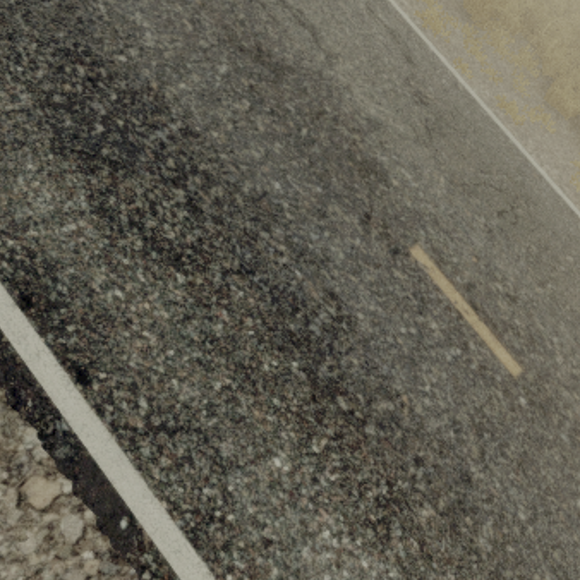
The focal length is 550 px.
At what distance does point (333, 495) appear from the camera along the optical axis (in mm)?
4124

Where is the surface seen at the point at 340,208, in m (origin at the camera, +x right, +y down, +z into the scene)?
(0.56, -0.83, 5.85)

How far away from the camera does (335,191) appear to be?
5966 mm

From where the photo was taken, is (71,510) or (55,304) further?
(55,304)

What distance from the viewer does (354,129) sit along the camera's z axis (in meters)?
6.70

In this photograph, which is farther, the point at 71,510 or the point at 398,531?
the point at 398,531

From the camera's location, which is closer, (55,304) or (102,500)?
(102,500)

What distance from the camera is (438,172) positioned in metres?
6.89

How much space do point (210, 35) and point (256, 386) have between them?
13.9 ft

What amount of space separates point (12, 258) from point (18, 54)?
215 centimetres

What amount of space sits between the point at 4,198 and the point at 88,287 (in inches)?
37.6

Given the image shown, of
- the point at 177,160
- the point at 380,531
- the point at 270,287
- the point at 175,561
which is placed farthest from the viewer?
the point at 177,160

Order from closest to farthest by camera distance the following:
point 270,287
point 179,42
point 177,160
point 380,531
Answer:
point 380,531, point 270,287, point 177,160, point 179,42

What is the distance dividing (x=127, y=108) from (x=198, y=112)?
660 mm

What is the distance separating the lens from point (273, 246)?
17.3 ft

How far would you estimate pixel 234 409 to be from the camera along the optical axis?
4.28 meters

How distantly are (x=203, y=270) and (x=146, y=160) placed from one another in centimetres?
121

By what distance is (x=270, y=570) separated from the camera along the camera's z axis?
3719mm

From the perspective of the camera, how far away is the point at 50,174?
4.94 m

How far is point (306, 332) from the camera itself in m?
4.86

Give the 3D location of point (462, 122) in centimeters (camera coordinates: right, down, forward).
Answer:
(252, -240, 788)

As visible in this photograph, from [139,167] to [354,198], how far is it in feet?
7.01

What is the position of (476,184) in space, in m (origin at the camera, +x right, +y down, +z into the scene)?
(2.48, -1.38, 7.10)
